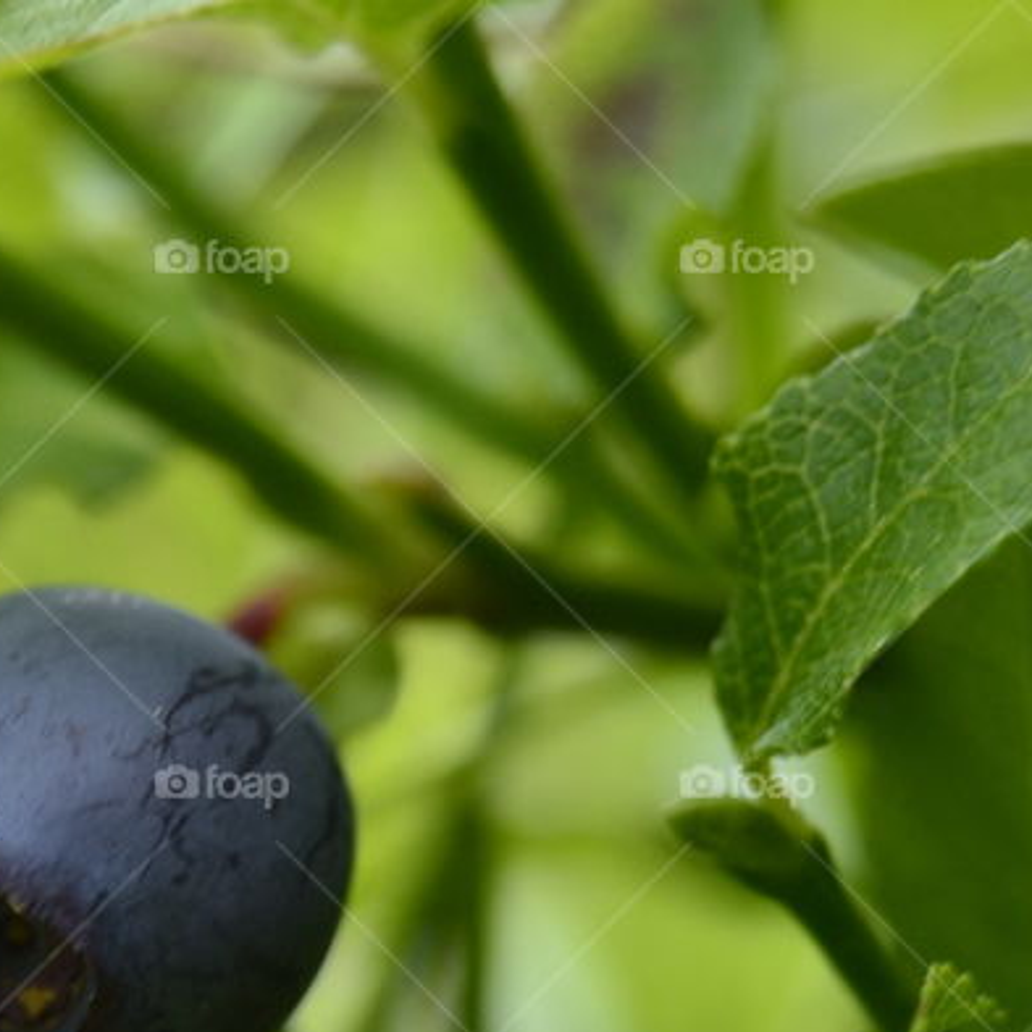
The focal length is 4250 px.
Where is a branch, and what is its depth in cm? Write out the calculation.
Pixel: (361, 332)
Edge pixels: (40, 80), (707, 563)
Apparent size = sqrt((707 - 40)**2 + (563 - 80)**2) = 824 px
Physical size ~ 1.5 cm
Depth = focal length * physical size / apparent size = 4250 * 1.5 / 824 = 7.7 cm
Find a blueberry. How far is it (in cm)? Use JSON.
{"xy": [77, 857], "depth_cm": 5.8}
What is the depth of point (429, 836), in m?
0.083
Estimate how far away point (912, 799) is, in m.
0.063
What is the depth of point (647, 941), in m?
0.099
